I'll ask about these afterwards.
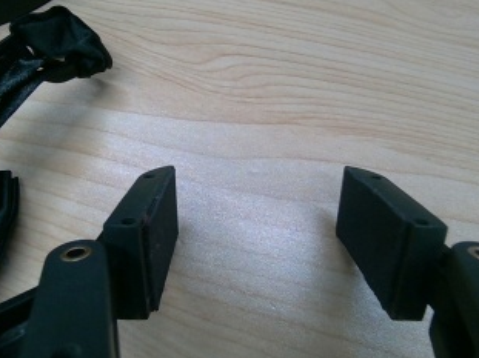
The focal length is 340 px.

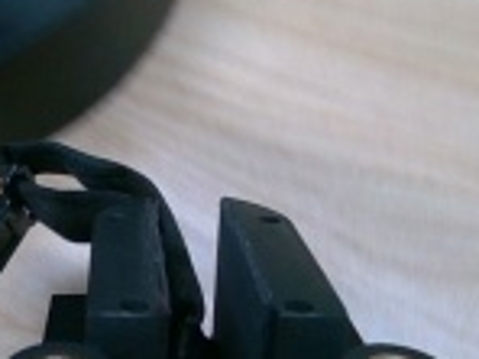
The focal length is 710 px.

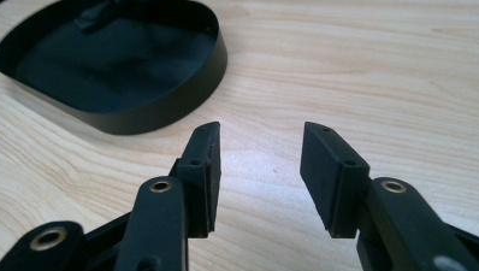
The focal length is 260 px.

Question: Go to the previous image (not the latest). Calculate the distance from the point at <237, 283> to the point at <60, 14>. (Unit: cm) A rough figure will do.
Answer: 6

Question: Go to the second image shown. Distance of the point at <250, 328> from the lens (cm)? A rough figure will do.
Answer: 8

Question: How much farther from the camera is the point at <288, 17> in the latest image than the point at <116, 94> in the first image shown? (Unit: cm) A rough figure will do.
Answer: 13

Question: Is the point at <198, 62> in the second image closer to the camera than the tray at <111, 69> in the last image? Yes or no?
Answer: yes

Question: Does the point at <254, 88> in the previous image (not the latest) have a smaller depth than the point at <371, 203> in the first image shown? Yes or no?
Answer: no

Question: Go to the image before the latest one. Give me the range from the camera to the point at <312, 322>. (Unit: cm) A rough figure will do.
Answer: 8

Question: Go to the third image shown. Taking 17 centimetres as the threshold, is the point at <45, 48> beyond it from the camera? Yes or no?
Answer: yes

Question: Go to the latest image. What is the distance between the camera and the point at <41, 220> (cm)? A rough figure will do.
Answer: 19

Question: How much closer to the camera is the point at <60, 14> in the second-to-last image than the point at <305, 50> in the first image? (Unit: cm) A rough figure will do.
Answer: 3

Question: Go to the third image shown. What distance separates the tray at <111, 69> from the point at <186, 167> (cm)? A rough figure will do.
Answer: 25

